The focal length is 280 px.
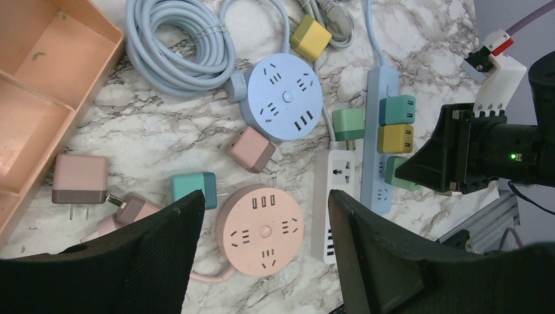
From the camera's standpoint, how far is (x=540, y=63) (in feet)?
0.707

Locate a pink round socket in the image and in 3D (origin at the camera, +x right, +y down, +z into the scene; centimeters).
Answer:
(258, 229), at (-2.5, 8.2, 33.7)

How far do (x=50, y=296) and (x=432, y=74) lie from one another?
623 mm

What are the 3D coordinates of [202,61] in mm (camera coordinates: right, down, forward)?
(-82, -105, 298)

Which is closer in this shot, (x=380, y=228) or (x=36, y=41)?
(x=380, y=228)

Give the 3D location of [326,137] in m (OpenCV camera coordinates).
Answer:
(0.068, -0.035, 0.419)

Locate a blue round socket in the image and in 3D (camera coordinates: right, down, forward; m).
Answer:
[281,97], at (0.002, -0.077, 0.349)

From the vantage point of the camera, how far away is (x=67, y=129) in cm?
23.8

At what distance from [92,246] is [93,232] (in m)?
0.249

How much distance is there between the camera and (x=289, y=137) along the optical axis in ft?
1.166

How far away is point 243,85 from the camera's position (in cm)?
31.8

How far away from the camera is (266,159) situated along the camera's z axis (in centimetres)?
34.3

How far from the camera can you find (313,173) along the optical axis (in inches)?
16.11

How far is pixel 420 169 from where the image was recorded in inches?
14.18

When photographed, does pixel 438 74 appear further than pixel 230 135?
Yes

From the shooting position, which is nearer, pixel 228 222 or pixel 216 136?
pixel 228 222

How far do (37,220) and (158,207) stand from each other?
10.7cm

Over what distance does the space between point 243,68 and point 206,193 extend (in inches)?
6.37

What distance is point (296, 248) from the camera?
363mm
